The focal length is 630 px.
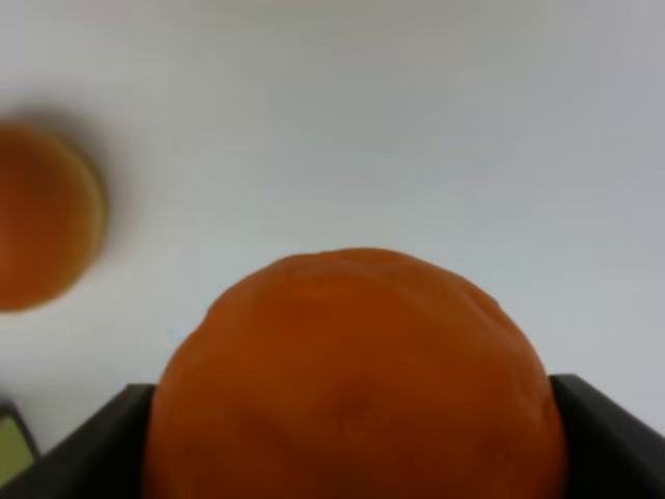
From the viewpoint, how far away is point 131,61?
0.24 meters

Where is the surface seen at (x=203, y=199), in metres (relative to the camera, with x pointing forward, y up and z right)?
(0.258, 0.021, -0.054)

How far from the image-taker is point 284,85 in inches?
9.73

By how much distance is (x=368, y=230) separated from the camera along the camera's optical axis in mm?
267

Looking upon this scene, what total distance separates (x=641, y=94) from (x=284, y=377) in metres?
0.23

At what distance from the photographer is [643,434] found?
0.10 m

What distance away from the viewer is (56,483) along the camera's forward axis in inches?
3.11

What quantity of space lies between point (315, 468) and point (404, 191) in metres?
0.19

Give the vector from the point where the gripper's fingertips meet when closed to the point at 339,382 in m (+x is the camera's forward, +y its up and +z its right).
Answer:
(-0.033, 0.012, -0.002)

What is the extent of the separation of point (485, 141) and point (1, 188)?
0.18m

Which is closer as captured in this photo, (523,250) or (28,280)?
(28,280)

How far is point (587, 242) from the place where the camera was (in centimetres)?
27.6

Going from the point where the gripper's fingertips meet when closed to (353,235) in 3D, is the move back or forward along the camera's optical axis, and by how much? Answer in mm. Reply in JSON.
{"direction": "forward", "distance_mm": 147}

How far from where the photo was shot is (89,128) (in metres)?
0.25

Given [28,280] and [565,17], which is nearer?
[28,280]

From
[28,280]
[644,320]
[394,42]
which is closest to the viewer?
[28,280]

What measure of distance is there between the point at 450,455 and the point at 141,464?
0.05 m

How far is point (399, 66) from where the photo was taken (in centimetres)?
24.8

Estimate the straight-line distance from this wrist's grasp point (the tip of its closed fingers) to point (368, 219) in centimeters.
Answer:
15.2

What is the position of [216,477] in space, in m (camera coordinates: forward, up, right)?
(0.083, -0.030, -0.015)

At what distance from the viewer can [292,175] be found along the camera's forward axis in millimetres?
258

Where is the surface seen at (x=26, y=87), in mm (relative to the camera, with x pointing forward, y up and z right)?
(241, 61, -116)

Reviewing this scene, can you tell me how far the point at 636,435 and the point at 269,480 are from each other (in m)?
0.06

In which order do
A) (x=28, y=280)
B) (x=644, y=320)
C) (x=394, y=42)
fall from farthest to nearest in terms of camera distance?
(x=644, y=320), (x=394, y=42), (x=28, y=280)

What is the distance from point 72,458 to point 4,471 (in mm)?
204

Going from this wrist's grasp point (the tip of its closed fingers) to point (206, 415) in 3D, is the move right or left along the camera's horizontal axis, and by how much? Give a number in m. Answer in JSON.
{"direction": "left", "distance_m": 0.020}

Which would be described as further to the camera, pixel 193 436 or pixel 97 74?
pixel 97 74
